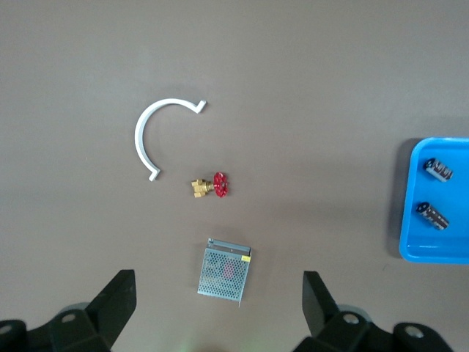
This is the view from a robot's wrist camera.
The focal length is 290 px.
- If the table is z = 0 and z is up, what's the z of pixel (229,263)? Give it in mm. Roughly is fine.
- It's 34 mm up.
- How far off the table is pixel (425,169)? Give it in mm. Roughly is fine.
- Its height is 24 mm.
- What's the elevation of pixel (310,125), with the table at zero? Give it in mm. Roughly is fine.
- Its height is 0 mm.
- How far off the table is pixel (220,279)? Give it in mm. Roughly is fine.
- It's 32 mm up.
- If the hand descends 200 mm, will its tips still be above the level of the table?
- Yes
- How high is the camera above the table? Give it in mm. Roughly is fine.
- The camera is at 603 mm.
